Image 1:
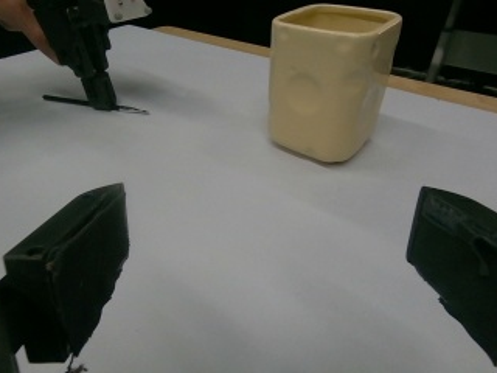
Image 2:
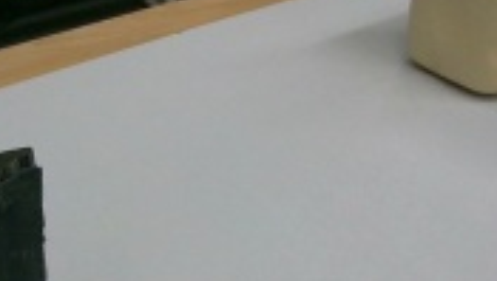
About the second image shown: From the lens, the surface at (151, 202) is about 30.8 cm away.
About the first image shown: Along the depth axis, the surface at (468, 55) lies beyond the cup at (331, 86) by 124.3 cm.
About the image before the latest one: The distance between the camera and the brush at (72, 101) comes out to 40.0 cm.
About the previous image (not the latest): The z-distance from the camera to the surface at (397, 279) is 20.9 cm.
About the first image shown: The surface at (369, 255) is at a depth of 22.3 cm.
